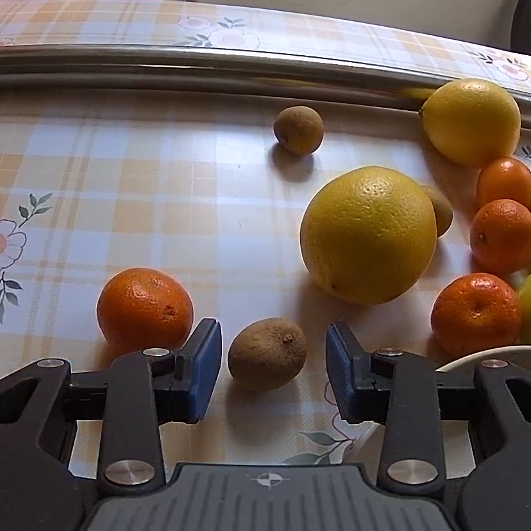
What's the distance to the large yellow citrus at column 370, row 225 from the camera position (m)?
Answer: 0.176
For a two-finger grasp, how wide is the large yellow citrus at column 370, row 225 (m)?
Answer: 0.055
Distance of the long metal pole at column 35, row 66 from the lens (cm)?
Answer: 25.5
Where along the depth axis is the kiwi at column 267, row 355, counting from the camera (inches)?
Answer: 6.3
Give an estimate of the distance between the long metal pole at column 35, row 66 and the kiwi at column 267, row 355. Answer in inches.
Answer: 8.6
